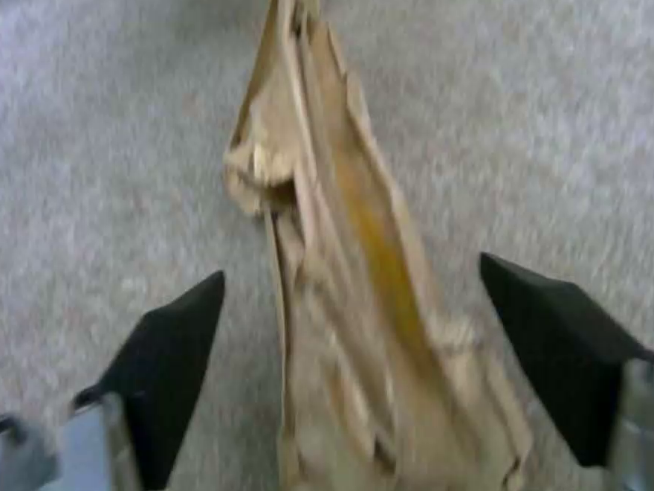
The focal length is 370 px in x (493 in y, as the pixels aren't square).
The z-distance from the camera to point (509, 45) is 21.6 cm.
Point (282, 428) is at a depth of 13.7 cm.
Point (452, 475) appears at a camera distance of 12.5 cm.
